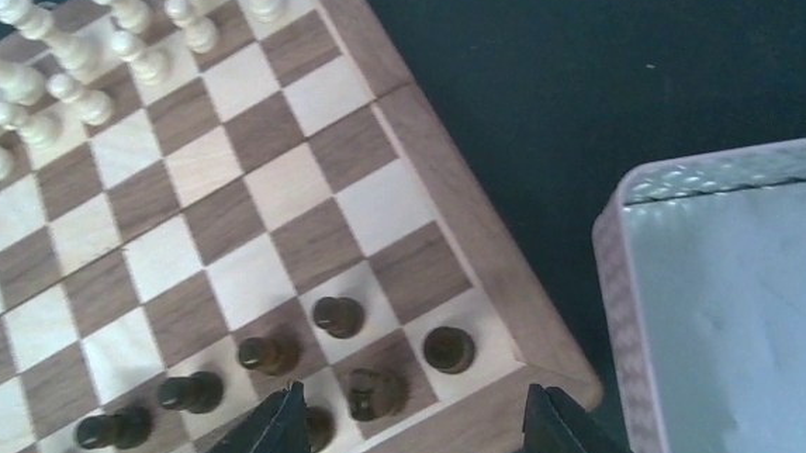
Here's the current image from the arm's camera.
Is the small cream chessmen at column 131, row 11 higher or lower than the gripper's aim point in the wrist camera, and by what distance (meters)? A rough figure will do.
About 0.05 m up.
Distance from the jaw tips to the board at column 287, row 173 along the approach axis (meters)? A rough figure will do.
Roughly 0.14 m.
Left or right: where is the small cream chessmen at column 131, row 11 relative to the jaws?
Confirmed: left.
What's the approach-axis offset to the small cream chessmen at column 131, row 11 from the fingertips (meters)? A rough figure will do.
0.20 m ahead.
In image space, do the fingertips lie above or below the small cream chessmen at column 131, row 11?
The fingertips appear below the small cream chessmen at column 131, row 11 in the image.
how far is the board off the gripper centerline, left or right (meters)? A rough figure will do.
Just about 0.05 m to the left.
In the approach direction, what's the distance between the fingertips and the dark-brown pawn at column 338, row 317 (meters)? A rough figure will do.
0.08 m.
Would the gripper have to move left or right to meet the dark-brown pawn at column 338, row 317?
Left, judging by the image.
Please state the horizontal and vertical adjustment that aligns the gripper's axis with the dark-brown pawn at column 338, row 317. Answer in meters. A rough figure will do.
Go 0.02 m to the left and 0.04 m down.
